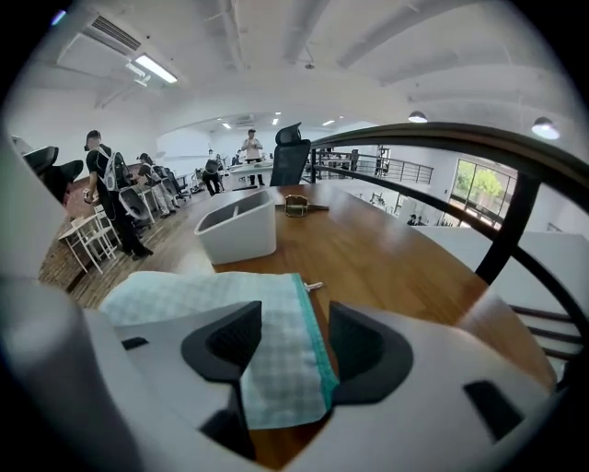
Q1. Depth to the point at (404,248), please. Reply in plain English.
A1. Somewhere near 22 cm.

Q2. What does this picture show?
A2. It shows a wide-angle view from a gripper over a wooden table holding a checkered cloth, a white container and a watch-like object, with people in a large white room behind.

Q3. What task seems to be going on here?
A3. Apparently handling the checkered cloth

Q4. Tell me the distance from the camera to the point at (207,142). Reply in plain English.
A4. Maybe 447 cm.

Q5. Estimate how far from the lens the point at (282,308) is. Reply in plain English.
A5. 13 cm, roughly.

Q6. Quick one: depth of the point at (266,322)? Reply in plain English.
A6. The point at (266,322) sits about 12 cm away.

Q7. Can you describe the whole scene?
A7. A gripper with two black fingertips is held over a wooden table with a pale green checkered cloth, a white divided container and what looks like a wristwatch on it. Behind the table is a bright, open room with a black office chair, several people standing around and other work tables. A dark railing runs along the right side, with a large window beyond it.

